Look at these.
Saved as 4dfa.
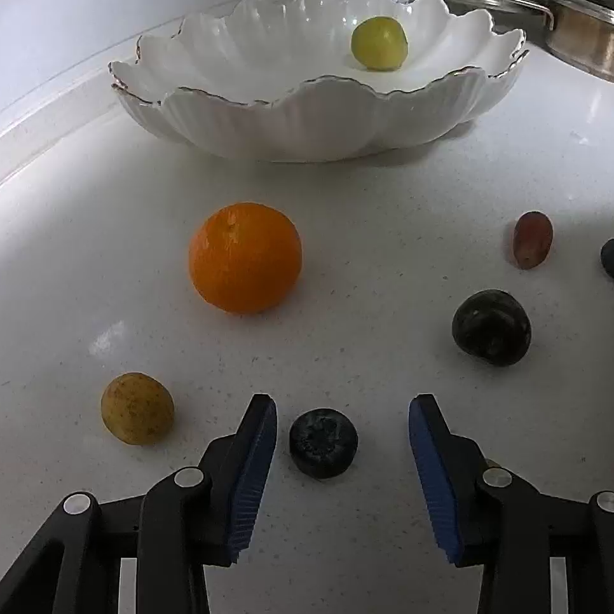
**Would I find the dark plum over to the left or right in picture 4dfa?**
right

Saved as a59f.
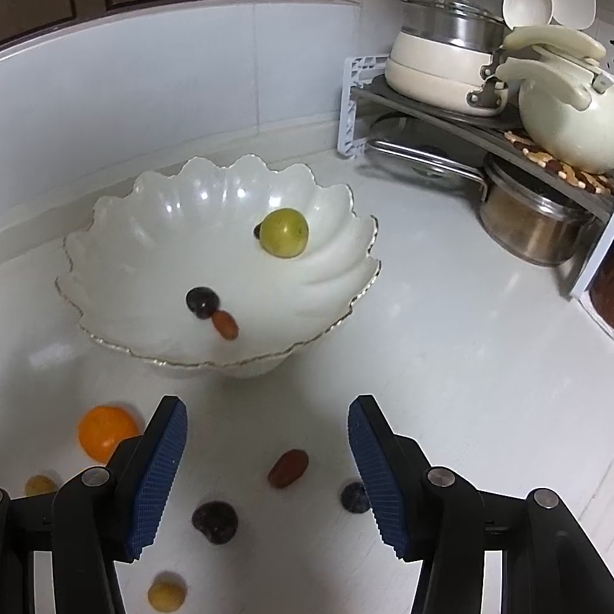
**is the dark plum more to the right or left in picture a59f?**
left

